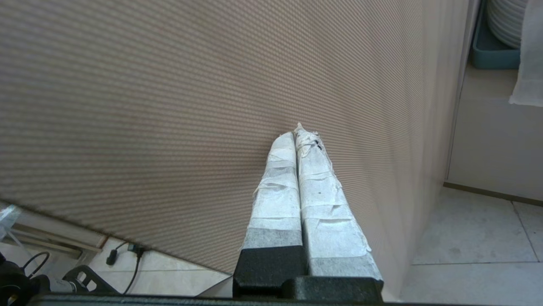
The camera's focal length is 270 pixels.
Distance from the spot at pixel 475,220 to the spot at pixel 511,94 in cm? 42.6
Tell me the distance between the camera and the spot at pixel 470,235. [cm] 73.6
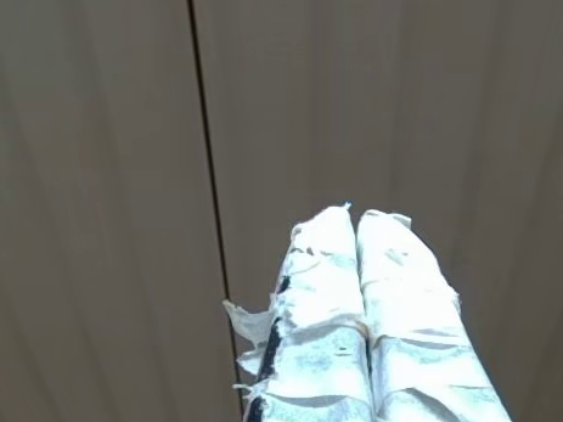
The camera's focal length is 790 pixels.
Distance from the spot at pixel 277,133 to the spot at pixel 542,245 in cm? 20.7
Tell me the distance between the camera and the spot at pixel 51,212. [cm] 46.9
